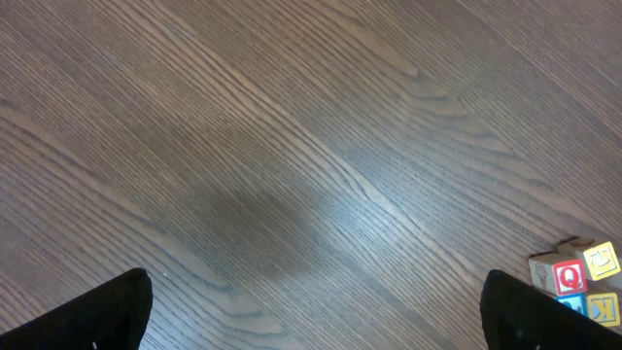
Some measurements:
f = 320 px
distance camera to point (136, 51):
30.8 cm
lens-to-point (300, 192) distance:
31.2 cm
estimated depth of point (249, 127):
31.2 cm
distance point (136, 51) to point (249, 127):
13.4 cm
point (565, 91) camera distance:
34.3 cm
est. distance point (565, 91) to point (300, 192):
31.0 cm
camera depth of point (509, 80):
33.8 cm
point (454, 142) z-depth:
32.8 cm
